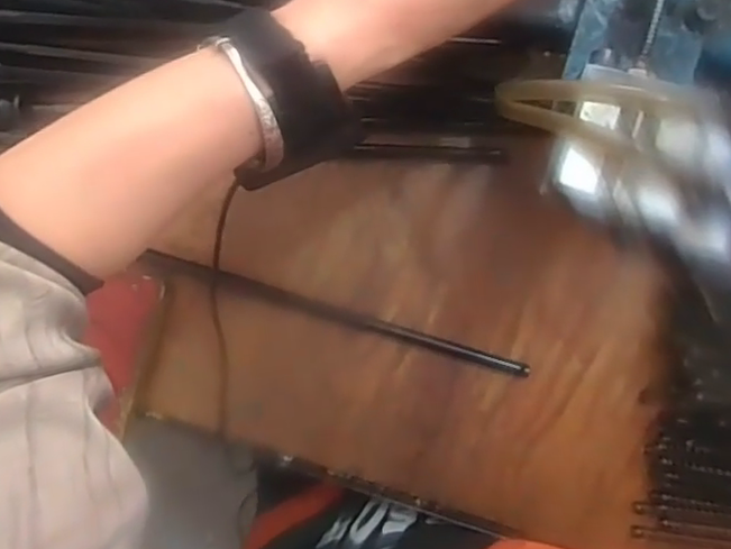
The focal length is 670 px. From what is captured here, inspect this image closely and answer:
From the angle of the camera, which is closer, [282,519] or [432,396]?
[432,396]

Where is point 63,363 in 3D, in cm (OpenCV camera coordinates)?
(-10.7, 3.1, 23.2)

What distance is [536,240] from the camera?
44.7cm

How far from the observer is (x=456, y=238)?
1.500ft

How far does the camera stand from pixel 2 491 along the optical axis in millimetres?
195

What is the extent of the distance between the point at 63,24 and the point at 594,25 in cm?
34.5

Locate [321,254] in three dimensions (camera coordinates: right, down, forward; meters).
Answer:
(-0.031, -0.014, 0.469)

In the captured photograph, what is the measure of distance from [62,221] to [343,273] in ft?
0.791

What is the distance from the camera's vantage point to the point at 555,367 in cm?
44.5

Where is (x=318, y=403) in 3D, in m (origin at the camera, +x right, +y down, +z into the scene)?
(-0.033, 0.089, 0.461)

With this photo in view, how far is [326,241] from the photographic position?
47.0 centimetres

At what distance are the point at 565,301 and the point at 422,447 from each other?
0.439 feet

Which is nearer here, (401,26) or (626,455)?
(401,26)

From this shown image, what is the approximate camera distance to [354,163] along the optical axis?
47.0 cm

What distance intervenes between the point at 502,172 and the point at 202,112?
24.0 cm

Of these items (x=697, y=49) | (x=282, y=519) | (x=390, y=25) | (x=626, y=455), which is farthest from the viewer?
(x=282, y=519)

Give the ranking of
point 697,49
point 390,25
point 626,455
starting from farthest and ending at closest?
point 626,455
point 697,49
point 390,25

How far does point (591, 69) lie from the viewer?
0.293m

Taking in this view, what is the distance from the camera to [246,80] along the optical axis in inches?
10.92

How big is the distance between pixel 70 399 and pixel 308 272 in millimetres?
261

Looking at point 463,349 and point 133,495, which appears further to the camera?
point 463,349

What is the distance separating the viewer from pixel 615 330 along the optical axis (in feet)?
1.447

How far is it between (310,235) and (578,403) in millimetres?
210
